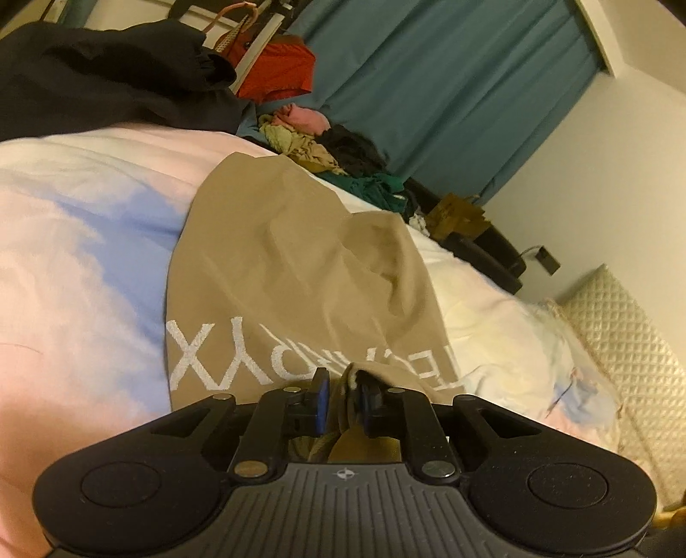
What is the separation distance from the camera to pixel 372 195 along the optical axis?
1.20 metres

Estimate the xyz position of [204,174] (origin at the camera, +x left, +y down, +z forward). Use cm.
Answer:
(16.1, -14.2, 31.7)

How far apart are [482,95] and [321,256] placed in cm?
175.5

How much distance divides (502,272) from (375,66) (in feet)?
3.82

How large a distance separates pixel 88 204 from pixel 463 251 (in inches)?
50.23

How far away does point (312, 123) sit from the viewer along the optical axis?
3.871 ft

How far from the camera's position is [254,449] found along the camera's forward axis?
6.5 cm

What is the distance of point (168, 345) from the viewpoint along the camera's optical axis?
6.59 inches

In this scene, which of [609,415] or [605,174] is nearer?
[609,415]

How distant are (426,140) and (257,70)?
41.76 inches

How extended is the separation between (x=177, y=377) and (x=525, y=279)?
1.97 meters

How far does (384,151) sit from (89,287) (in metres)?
1.67

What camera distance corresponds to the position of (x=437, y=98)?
4.620ft

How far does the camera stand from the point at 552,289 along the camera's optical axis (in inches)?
61.27

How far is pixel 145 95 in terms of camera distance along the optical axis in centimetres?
25.5

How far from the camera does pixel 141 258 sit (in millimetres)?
196

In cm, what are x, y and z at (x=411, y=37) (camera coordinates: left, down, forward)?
(-31.2, -126.3, 112.4)

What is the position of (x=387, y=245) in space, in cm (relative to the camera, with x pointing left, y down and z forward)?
(-4.9, -6.4, 37.1)

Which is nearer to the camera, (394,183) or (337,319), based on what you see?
(337,319)

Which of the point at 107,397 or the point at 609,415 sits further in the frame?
the point at 609,415

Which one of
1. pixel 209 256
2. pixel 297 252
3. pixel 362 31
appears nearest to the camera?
pixel 209 256

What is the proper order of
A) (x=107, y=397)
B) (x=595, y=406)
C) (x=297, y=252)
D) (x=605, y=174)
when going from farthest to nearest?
(x=605, y=174)
(x=595, y=406)
(x=297, y=252)
(x=107, y=397)

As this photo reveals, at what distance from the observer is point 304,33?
999mm
